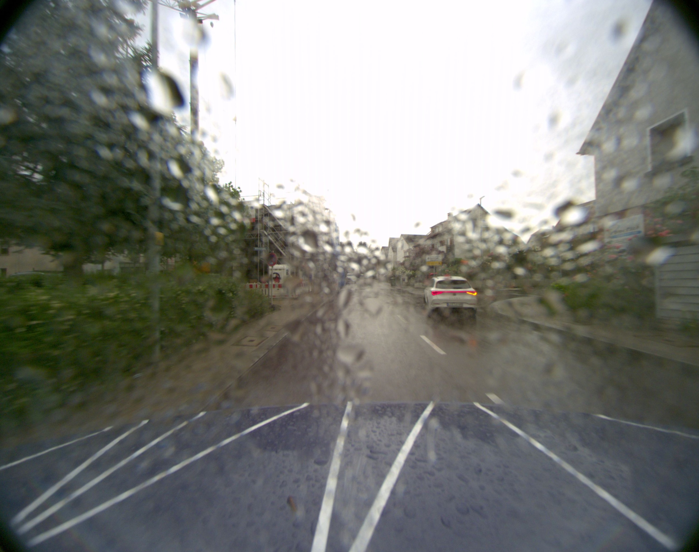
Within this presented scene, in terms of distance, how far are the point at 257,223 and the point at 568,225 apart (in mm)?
38199

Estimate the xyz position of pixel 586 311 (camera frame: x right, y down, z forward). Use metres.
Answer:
(6.78, 0.93, 7.07)

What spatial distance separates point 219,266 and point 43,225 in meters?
17.8

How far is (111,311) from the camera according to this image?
329cm

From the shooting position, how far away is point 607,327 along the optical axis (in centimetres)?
652

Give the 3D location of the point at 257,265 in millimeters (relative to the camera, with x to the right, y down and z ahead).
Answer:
(-7814, -1098, 20567)

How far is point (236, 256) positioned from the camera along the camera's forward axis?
56.0 ft

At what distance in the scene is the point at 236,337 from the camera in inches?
258

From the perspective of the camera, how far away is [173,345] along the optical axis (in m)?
4.47

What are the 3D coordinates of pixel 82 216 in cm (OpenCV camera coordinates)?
(-530, -123, 484)

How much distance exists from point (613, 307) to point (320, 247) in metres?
17.1

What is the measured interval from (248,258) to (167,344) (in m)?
14.9

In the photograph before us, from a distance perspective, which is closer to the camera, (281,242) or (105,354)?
(105,354)

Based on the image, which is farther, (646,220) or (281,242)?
(281,242)

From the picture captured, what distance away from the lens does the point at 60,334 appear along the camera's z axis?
8.81 feet

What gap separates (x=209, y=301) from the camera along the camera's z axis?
5496 mm

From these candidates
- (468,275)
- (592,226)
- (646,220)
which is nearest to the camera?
(646,220)

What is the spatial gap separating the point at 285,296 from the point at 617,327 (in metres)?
14.1

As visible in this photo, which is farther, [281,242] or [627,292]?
[281,242]

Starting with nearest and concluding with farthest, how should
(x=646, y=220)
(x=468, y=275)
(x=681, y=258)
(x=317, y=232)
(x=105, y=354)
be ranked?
(x=105, y=354), (x=681, y=258), (x=646, y=220), (x=317, y=232), (x=468, y=275)

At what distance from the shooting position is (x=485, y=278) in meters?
22.3

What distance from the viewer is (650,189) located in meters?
8.24

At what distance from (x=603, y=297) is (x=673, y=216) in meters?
2.41
